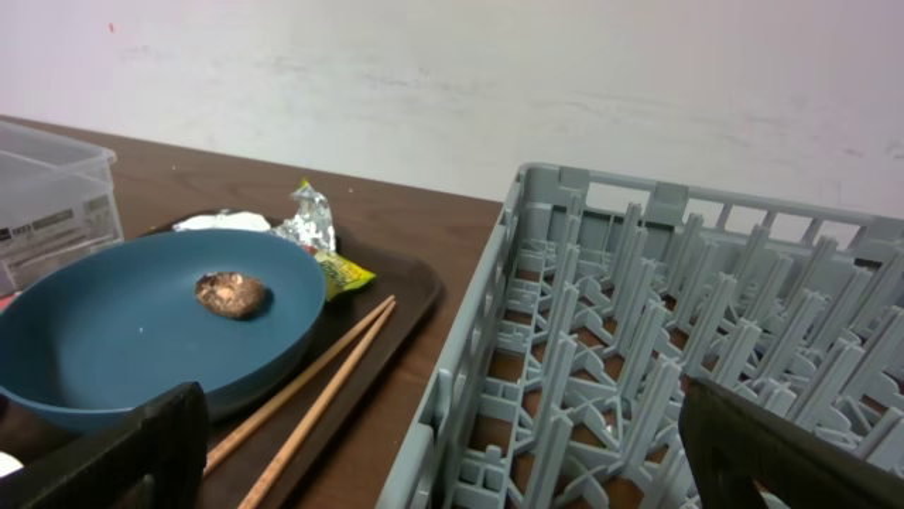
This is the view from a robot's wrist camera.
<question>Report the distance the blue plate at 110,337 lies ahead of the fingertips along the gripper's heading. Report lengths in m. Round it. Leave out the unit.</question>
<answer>0.20</answer>
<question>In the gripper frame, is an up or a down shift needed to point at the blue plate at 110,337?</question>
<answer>down</answer>
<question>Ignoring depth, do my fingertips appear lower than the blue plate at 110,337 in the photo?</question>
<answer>yes</answer>
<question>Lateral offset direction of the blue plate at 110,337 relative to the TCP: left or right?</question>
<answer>left</answer>
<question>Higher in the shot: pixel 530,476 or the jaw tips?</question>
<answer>the jaw tips</answer>
